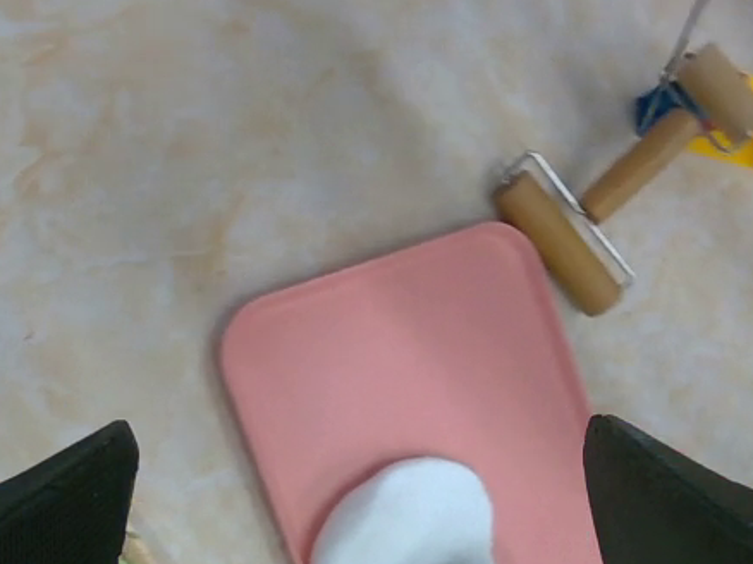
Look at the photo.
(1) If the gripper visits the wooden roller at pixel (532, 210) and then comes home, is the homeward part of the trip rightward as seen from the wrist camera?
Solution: no
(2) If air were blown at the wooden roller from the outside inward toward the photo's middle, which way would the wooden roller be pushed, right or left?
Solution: left
